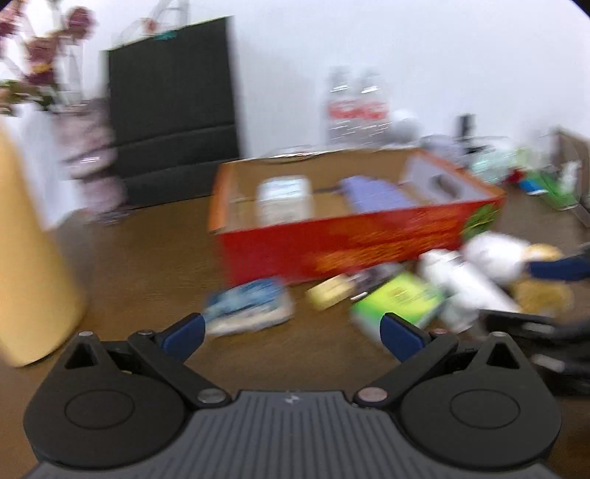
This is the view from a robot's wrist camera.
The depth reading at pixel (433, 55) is 0.49 meters.
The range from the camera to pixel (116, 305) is 0.25 meters.
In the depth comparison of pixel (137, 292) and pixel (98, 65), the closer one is pixel (137, 292).
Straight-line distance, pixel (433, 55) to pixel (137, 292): 0.76 meters.
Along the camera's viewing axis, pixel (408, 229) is 0.26 meters out.
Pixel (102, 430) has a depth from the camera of 0.04 meters.
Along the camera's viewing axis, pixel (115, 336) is 0.22 meters out.
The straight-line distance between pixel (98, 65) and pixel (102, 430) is 0.68 meters.
